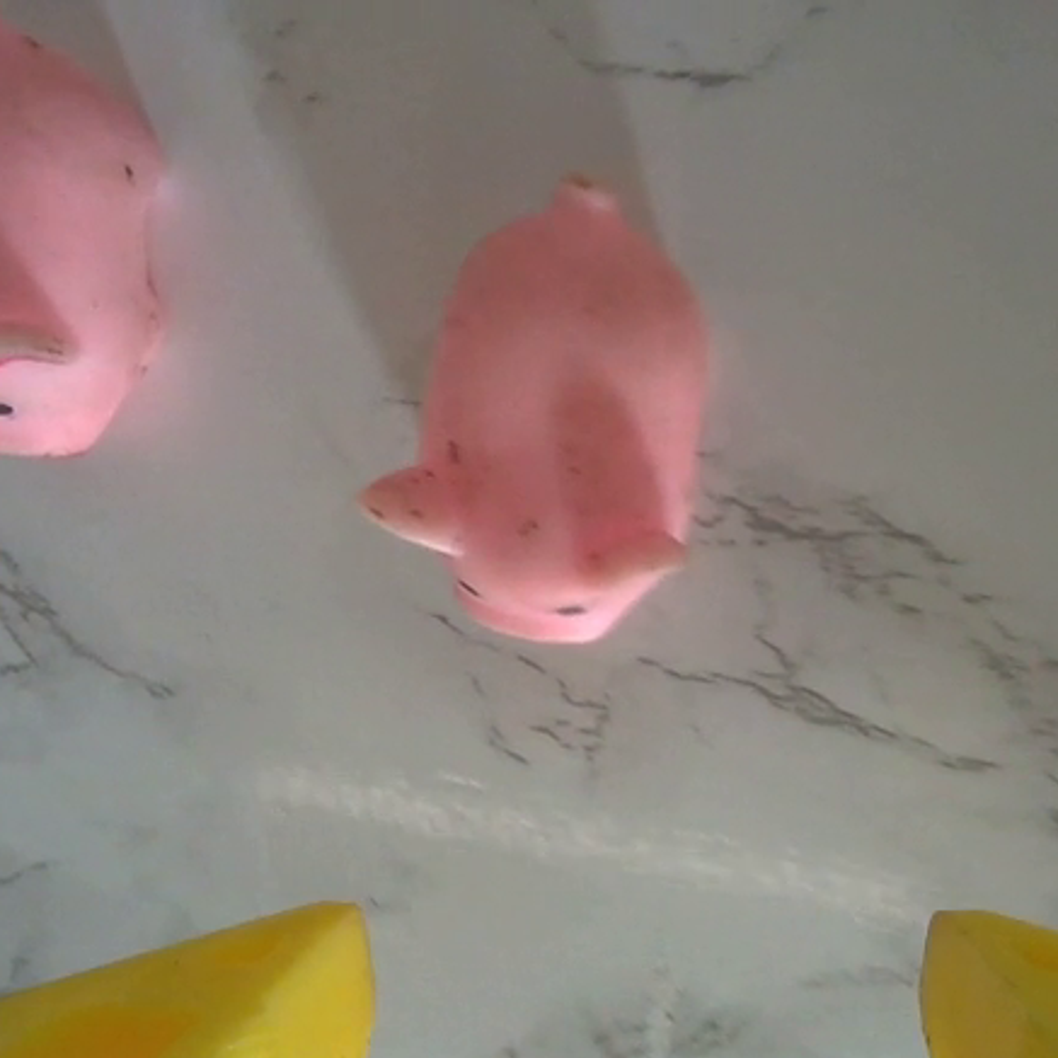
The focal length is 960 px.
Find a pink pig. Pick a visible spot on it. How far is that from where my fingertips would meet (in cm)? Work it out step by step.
Where the fingertips would meet: at (647, 956), depth ~ 9.3 cm
Pink pig: at (553, 483), depth ~ 9.4 cm
Ahead = object depth - fingertip depth = 9.4 - 9.3 = 0.1 cm
Right of the fingertips ~ -0.9 cm
Down from the fingertips ~ -4.6 cm
Straight-line distance = sqrt(ahead**2 + right**2 + down**2) = sqrt(0.1**2 + (-0.9)**2 + (-4.6)**2) = 4.7 cm
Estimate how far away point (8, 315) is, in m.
0.099
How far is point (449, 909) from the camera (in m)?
0.137
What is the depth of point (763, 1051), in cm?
13.6
